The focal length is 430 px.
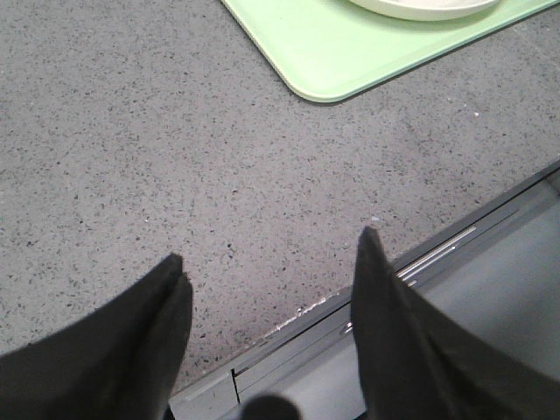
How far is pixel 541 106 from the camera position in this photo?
36.7cm

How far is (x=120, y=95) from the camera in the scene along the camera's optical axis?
0.344 metres

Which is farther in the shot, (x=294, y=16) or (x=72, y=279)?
(x=294, y=16)

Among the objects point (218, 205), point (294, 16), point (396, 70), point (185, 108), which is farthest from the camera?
point (294, 16)

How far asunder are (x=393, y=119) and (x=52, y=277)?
0.271 m

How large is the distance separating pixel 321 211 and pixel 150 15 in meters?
0.244

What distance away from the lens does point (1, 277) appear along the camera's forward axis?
0.267 meters

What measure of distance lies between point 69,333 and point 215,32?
353 mm

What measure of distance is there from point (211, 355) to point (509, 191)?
9.67 inches

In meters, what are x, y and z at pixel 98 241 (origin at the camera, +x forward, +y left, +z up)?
(0.283, 0.120, -0.033)

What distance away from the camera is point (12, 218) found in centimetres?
28.7

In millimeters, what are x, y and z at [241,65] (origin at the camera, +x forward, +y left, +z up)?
(369, 34, 108)

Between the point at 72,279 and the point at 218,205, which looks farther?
the point at 218,205

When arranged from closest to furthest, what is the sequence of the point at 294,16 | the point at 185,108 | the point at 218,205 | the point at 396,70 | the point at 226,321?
the point at 226,321 < the point at 218,205 < the point at 185,108 < the point at 396,70 < the point at 294,16

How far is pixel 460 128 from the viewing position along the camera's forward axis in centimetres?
35.0

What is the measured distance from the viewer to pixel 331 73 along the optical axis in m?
0.368

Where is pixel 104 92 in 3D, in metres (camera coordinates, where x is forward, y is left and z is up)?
(0.345, 0.141, 0.079)

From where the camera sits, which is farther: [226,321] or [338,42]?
[338,42]

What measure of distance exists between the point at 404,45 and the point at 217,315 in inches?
11.20

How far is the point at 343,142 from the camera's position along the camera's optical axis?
33.6 cm

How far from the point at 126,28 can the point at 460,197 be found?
0.314 m

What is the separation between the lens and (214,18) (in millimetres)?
395

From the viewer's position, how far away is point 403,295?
93mm
